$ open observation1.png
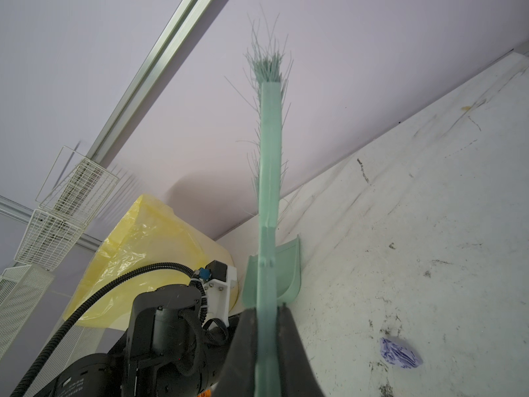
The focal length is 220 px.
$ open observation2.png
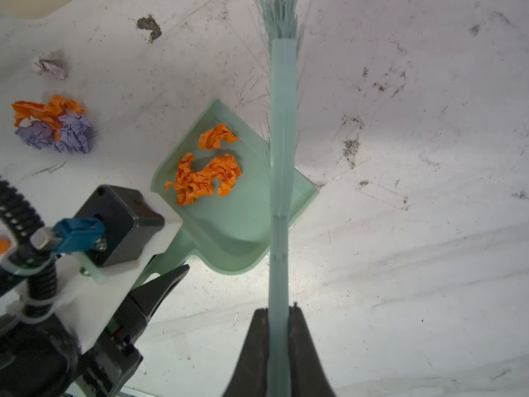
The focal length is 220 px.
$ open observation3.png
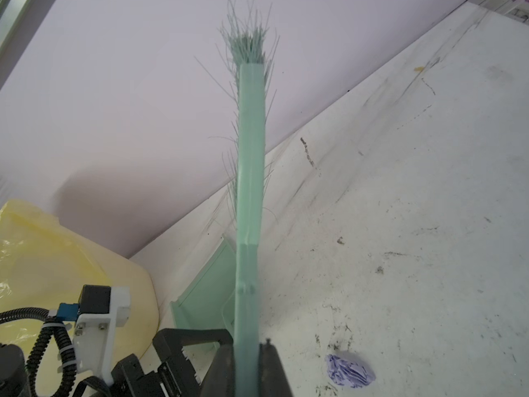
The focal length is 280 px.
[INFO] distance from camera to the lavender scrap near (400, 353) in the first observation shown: 26.1 cm
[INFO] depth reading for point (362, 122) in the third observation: 41.4 cm
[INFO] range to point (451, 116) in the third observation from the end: 37.2 cm
